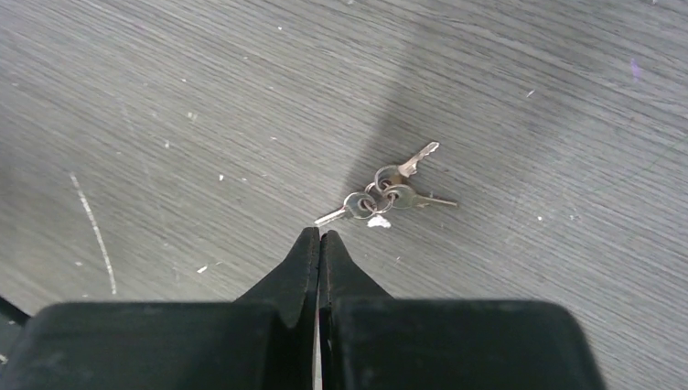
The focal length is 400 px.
**Question:** How far back from the lens is the spot at x=72, y=248?
**Answer:** 9.5 inches

**Question:** When you look at this picture and think about how far things are from the camera, which would you say is nearer, the spot at x=677, y=144 or the spot at x=178, y=142?
**Answer:** The spot at x=677, y=144

**Question:** What is the Euclidean distance between the spot at x=392, y=67 and the spot at x=677, y=144?
**Answer:** 4.2 inches

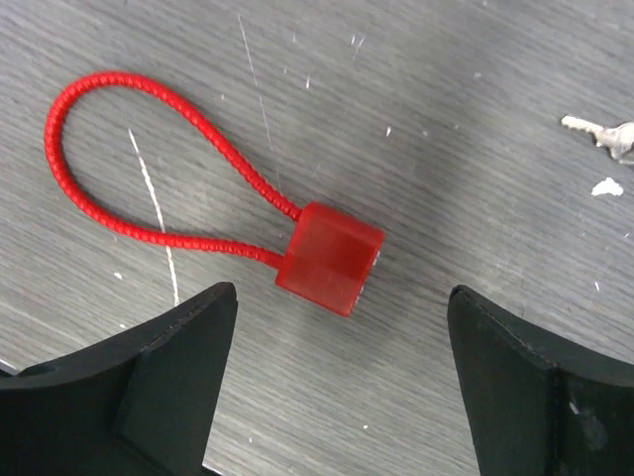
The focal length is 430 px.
**Question:** How far back from the lens is the spot at x=190, y=456?
**Answer:** 4.3 inches

**Question:** When you look at this picture and think about how far things are from the camera, which would you say is nearer, the spot at x=313, y=262 or the spot at x=564, y=359?
**Answer:** The spot at x=564, y=359

**Question:** What is the Euclidean distance between the spot at x=367, y=350 and the spot at x=190, y=456?
**Answer:** 3.4 inches

